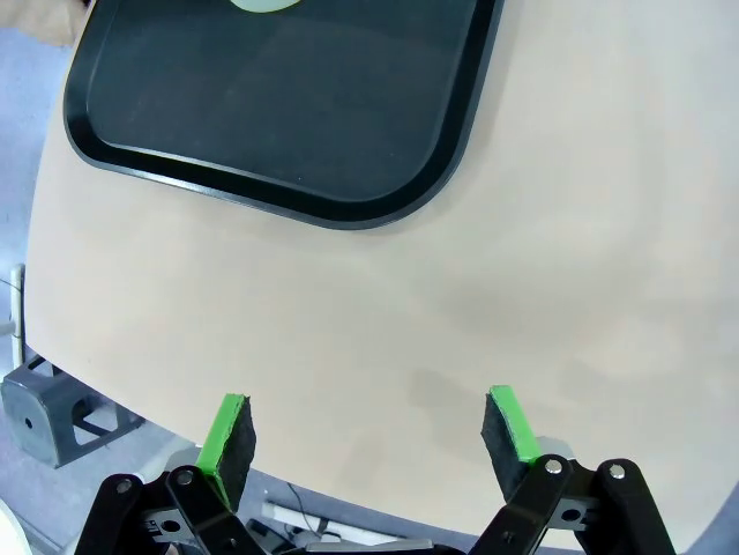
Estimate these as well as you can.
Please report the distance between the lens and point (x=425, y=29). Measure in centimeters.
Roughly 19.3 cm
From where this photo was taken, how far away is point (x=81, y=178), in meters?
Roughly 0.234 m
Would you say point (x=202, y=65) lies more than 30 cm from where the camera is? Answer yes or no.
No
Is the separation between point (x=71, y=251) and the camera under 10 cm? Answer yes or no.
No
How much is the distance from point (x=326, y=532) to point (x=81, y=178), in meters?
Roughly 1.197 m
